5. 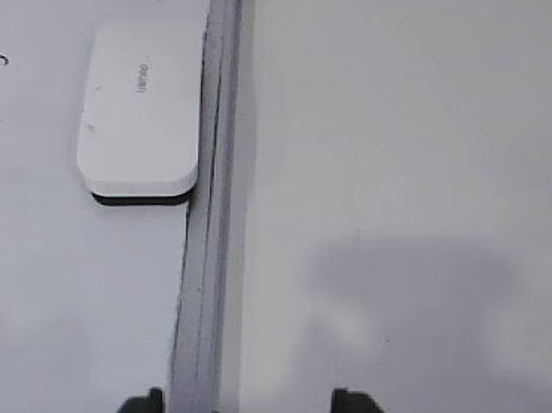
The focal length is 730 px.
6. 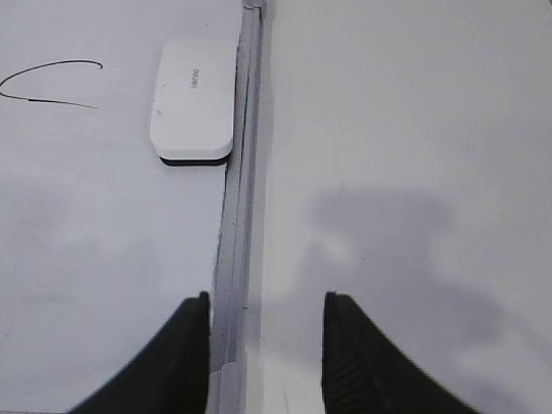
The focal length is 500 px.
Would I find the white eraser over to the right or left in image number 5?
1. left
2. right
1.
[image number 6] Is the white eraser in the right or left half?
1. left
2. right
1.
